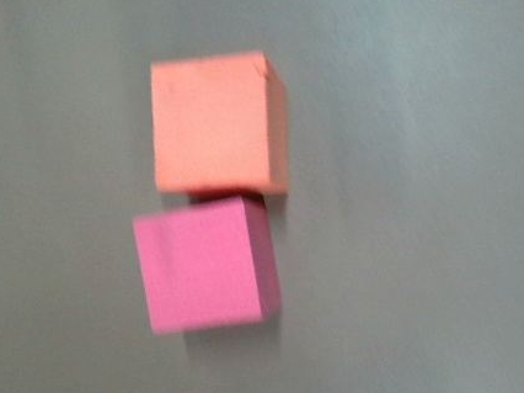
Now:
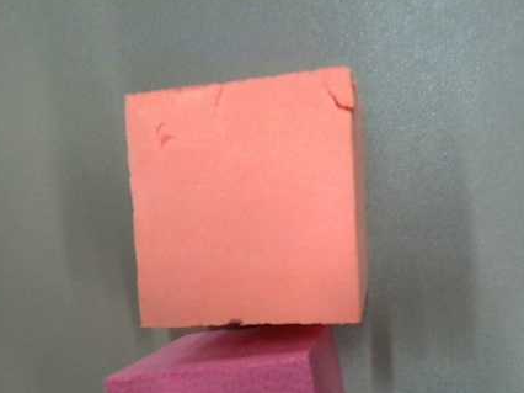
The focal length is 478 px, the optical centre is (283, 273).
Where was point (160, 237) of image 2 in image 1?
[167, 141]
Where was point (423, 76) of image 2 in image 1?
[322, 66]
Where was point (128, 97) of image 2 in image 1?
[153, 66]
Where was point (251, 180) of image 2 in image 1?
[216, 110]
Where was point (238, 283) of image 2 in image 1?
[208, 165]
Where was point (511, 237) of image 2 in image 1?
[372, 160]
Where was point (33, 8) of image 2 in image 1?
[86, 19]
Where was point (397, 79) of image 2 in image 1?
[307, 67]
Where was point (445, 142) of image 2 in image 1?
[334, 104]
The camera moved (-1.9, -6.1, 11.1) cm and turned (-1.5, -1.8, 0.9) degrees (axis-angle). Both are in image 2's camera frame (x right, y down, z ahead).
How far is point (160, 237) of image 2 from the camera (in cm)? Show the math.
In image 1: (167, 141)
Lens distortion: small
Corrected for the turn = (167, 141) rotated by (1.5, 1.8, -0.9) degrees = (180, 130)
Disparity in y = 130 - 237 = -107 px
Pixels from centre = 130 - 273 = -143 px
Depth = (focal length × move down - pixels from centre × move ahead) / disparity = (478 × (-6.1) - (-143) × 11.1) / (-107) = (-2915.8 - (-1587.3)) / (-107) = -1328.5 / (-107) = 12.4 cm
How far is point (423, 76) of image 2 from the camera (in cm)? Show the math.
In image 1: (322, 66)
Lens distortion: small
Corrected for the turn = (322, 66) rotated by (1.5, 1.8, -0.9) degrees = (334, 50)
Disparity in x = 334 - 423 = -89 px
Pixels from centre = 334 - 283 = 51 px
Depth = (focal length × move right - pixels from centre × move ahead) / disparity = (478 × (-1.9) - 51 × 11.1) / (-89) = (-908.2 - 566.1) / (-89) = -1474.3 / (-89) = 16.6 cm
